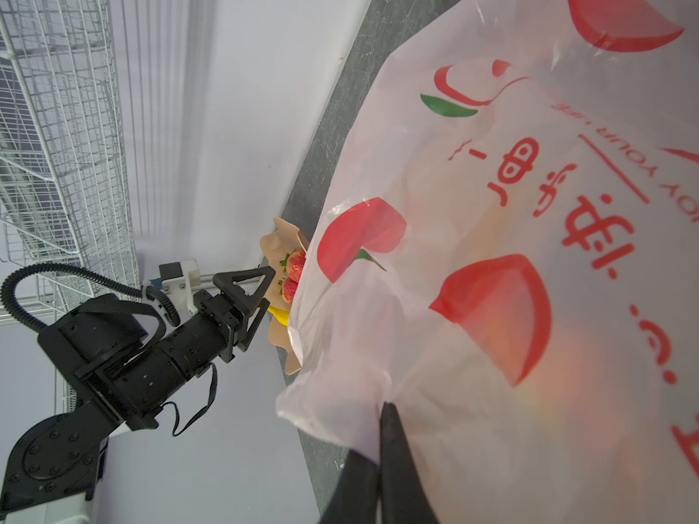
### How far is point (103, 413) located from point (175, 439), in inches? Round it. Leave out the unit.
18

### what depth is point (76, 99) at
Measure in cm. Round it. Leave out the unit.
25

